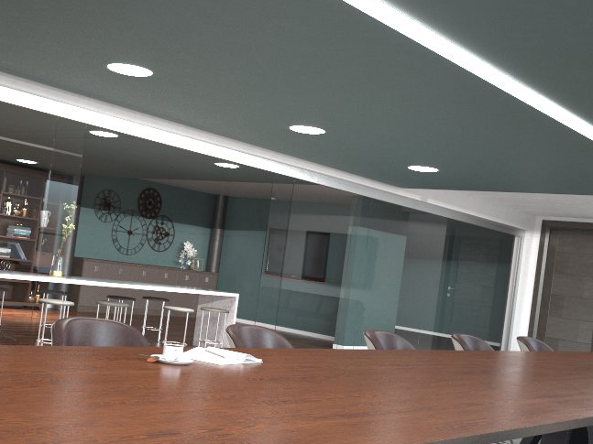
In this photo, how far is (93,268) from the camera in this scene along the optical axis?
40.3 ft

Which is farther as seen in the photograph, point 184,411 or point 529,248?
point 529,248

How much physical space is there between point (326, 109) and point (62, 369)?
9.78ft

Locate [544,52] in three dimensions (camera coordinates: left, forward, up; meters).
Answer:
(-0.97, 3.28, 0.66)

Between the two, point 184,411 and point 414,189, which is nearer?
point 184,411

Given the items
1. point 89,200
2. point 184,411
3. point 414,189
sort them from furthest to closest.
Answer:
1. point 89,200
2. point 414,189
3. point 184,411

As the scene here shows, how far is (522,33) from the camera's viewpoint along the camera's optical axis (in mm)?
3075

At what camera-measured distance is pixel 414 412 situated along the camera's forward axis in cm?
233

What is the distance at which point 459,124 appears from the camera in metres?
4.86

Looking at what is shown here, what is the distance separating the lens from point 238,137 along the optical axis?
639 cm

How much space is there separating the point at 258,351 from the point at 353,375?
1.81 ft

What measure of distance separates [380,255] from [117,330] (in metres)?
5.44

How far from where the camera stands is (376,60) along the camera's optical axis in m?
3.68

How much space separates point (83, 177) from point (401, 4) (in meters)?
10.0

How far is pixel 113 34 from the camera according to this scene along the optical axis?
3724 mm

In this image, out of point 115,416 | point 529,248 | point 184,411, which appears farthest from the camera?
point 529,248

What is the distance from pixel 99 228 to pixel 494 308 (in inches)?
243

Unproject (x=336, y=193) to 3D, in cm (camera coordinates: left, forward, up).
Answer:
(-38, 783, 27)

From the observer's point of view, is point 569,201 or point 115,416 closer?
point 115,416

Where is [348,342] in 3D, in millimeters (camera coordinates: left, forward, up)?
(-521, 8152, -1213)

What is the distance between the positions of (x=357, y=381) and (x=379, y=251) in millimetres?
5677

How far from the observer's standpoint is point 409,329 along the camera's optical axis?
29.7 feet

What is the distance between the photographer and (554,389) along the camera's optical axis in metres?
3.46
